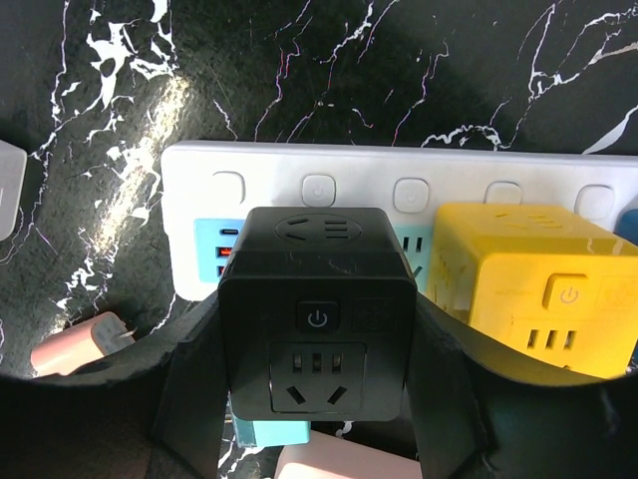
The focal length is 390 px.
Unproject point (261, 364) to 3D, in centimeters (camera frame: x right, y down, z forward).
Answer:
(-1.9, 3.8, 12.3)

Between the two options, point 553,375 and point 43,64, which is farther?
point 43,64

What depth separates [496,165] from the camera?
172 mm

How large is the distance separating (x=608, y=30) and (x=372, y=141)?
11.9cm

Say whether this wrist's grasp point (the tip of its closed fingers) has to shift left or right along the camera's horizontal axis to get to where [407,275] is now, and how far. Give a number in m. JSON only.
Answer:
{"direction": "right", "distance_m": 0.027}

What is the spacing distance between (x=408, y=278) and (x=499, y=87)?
12.9 centimetres

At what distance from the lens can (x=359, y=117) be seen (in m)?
0.195

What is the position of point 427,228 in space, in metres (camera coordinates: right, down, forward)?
(0.049, -0.007, 0.183)

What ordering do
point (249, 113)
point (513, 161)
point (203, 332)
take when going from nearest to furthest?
point (203, 332) < point (513, 161) < point (249, 113)

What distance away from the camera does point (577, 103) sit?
0.190 metres

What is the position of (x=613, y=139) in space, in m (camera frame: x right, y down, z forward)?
(0.147, -0.053, 0.195)

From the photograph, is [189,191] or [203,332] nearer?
[203,332]

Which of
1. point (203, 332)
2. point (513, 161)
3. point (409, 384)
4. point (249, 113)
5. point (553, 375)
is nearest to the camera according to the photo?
point (553, 375)

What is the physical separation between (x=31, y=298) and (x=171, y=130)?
5.52 inches

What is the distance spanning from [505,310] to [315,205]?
0.299 feet

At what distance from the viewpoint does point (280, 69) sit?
18.8cm

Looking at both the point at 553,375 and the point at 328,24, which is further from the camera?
the point at 328,24

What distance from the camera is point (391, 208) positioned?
0.181m

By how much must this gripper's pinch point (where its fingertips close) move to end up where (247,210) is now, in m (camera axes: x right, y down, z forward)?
(-0.033, -0.035, 0.033)

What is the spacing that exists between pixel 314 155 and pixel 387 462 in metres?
0.200

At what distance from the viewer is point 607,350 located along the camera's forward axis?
134 mm

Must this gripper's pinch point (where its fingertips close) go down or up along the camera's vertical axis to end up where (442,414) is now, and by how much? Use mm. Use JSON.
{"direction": "down", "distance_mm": 22}

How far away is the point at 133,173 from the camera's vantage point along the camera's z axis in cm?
20.7

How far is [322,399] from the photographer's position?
127 mm

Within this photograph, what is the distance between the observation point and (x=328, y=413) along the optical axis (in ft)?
0.426

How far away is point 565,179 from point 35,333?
0.311 metres

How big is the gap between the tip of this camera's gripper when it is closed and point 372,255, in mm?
33
